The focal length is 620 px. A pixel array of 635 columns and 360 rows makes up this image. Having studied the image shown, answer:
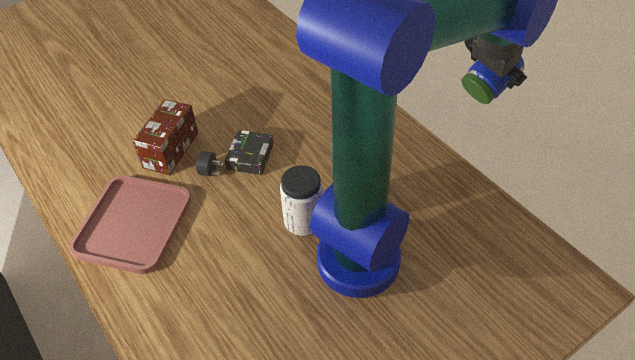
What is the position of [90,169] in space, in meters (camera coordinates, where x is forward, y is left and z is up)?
(1.230, 0.452, 0.020)

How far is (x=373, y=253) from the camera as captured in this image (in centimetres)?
91.9

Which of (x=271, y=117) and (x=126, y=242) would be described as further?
(x=271, y=117)

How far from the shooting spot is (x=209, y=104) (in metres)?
1.34

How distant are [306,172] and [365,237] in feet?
0.61

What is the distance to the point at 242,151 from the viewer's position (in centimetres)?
121.2

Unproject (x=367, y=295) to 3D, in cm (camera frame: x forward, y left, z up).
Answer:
(101.4, -8.2, -18.8)

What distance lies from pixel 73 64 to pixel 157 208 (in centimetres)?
51.9

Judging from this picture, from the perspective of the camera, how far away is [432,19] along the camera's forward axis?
690 millimetres

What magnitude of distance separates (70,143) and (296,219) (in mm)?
538

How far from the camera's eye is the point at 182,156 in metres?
1.24

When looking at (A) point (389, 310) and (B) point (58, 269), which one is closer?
(A) point (389, 310)

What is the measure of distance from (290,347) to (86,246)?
419mm

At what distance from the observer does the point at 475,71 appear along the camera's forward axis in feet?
3.74

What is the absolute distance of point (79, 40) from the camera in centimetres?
151.3

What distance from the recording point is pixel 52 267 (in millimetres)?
2214

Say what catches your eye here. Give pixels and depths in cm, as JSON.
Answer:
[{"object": "charger", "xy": [207, 163], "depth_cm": 117.6}, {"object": "box", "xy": [166, 136], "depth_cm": 117.1}, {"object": "tray", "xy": [131, 224], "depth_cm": 113.4}]

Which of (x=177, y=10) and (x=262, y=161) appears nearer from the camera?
(x=262, y=161)
